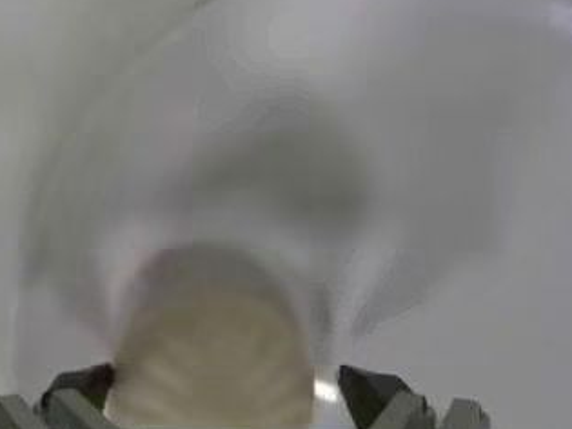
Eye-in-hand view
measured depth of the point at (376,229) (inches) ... 9.9
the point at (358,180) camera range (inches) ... 9.8
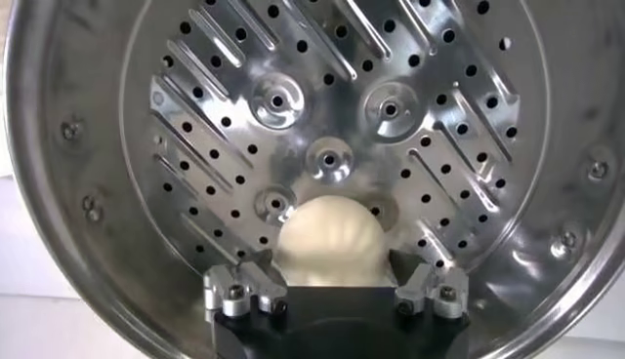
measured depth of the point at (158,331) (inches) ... 7.5
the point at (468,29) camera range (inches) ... 7.3
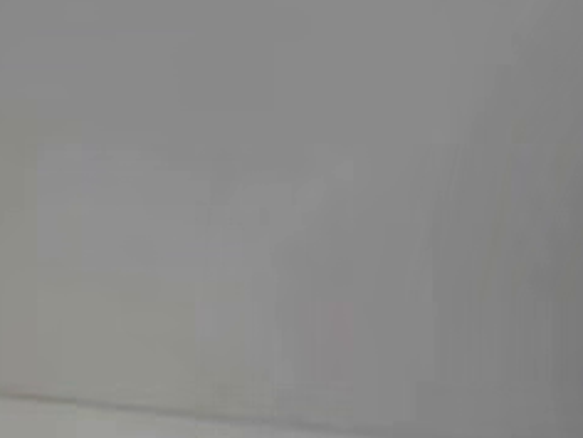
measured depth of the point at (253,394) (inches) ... 26.2
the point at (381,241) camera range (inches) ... 25.2
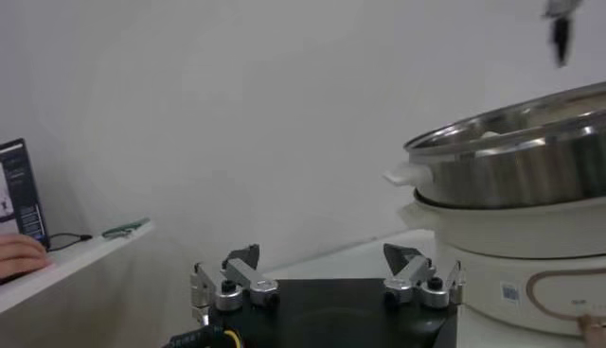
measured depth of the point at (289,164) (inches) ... 28.4
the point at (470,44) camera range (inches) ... 25.8
